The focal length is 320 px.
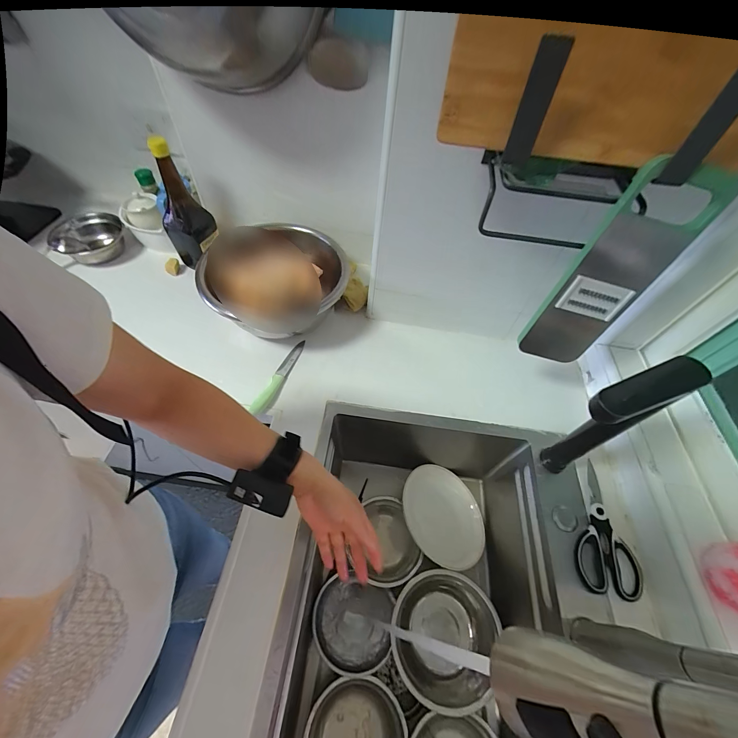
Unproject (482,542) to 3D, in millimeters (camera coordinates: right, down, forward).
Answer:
(222, 339, 622)

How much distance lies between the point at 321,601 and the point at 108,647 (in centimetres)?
41.3

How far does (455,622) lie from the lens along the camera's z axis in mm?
612

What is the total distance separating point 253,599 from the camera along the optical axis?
46.8 cm

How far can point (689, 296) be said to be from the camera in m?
0.533

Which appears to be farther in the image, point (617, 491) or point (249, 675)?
point (617, 491)

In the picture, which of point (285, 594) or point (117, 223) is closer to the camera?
point (285, 594)

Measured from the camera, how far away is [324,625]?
1.855ft

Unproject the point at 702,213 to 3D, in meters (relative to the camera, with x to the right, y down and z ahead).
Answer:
(0.392, -0.183, 0.375)

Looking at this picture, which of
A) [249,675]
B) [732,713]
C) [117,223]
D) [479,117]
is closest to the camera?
[732,713]

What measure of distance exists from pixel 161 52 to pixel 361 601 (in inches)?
37.44

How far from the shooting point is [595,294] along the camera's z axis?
1.472 feet

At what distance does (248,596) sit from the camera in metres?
0.470

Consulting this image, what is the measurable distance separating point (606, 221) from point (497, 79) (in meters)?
0.216

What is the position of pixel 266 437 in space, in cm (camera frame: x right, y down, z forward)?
(-13.0, 8.6, 40.4)

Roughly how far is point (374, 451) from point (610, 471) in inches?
17.17

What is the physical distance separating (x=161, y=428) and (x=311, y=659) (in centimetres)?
51.4

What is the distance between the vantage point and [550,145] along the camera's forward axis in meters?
0.355

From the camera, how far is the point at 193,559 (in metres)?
0.521

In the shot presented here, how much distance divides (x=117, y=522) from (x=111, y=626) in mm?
87

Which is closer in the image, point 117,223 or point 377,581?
point 377,581

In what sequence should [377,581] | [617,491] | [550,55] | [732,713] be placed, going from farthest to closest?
[377,581]
[617,491]
[550,55]
[732,713]

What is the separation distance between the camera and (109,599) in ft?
0.872
